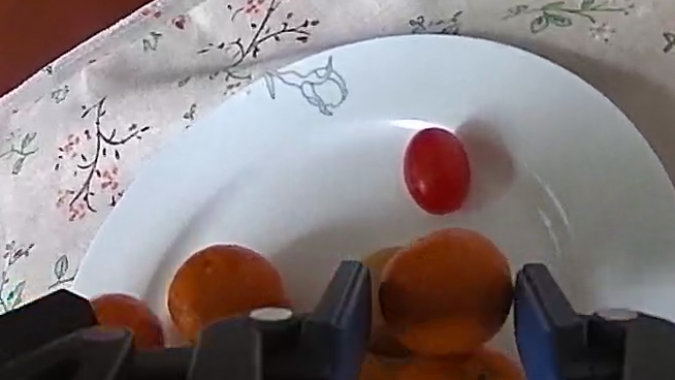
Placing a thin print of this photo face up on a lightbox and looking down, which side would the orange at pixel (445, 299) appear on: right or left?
right
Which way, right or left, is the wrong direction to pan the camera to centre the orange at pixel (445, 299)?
left
